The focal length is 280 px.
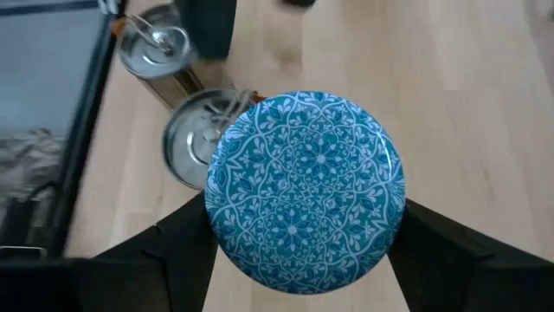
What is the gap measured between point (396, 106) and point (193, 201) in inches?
9.71

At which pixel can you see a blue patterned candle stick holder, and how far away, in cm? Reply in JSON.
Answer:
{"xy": [305, 199], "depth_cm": 8.0}

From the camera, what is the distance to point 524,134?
255 mm

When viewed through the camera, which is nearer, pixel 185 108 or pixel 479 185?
pixel 185 108

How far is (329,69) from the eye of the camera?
302mm

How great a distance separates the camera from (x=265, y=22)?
0.334m

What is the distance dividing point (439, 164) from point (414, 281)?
20.8 centimetres

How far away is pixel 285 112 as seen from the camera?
0.266ft

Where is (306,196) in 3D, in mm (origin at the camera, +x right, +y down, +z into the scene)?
(9, 12, 80)

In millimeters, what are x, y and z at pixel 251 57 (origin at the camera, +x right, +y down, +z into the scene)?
(-28, -111, 320)

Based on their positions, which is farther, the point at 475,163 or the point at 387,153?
the point at 475,163

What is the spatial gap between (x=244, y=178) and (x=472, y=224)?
0.239 m

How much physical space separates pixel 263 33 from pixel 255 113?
280 mm

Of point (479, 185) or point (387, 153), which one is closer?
point (387, 153)

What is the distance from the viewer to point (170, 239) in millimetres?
67

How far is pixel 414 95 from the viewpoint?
11.03 inches

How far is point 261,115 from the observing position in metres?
0.081

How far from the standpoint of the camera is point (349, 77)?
296mm
